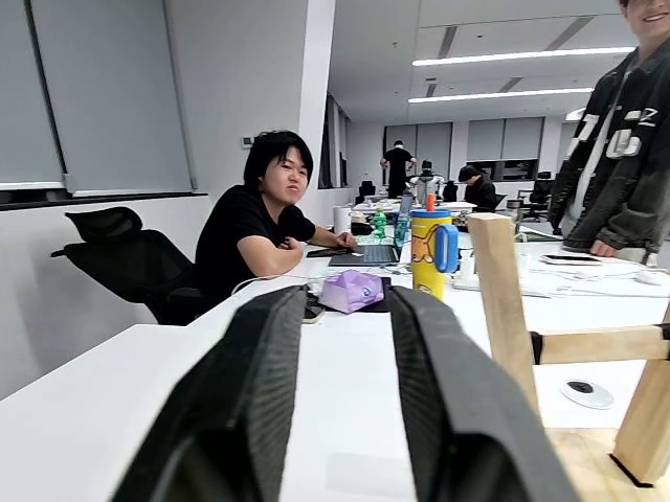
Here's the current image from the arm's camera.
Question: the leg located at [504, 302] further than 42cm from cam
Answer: no

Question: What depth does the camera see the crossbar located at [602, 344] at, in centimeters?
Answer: That's 23.7cm.

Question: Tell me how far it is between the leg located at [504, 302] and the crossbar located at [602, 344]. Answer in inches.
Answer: It's about 3.4in.

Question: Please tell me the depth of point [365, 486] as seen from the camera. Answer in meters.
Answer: Point [365, 486] sits about 0.284m away.

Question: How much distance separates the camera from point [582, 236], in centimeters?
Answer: It's roughly 111.6cm from the lens.

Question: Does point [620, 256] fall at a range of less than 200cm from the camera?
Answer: yes

